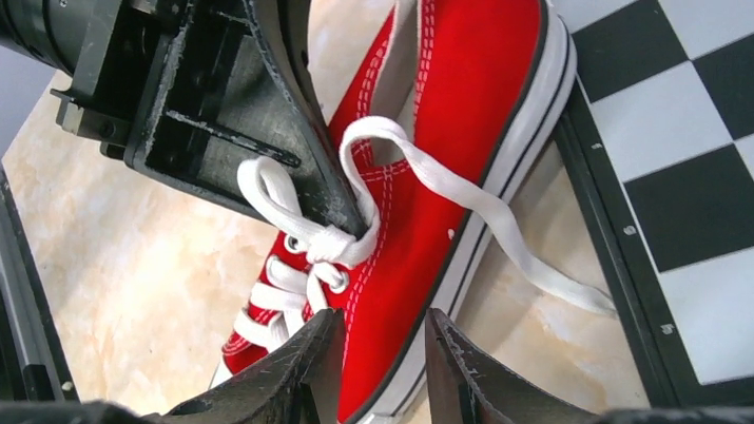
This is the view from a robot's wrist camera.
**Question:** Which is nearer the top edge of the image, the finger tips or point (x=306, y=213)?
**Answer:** point (x=306, y=213)

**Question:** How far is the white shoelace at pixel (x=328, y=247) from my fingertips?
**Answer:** approx. 1.3 inches

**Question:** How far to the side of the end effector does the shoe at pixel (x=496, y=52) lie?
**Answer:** 1.6 inches to the right

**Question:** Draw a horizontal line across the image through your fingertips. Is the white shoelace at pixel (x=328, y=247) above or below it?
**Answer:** above

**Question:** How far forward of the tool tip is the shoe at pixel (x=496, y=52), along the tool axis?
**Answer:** approx. 3.0 inches

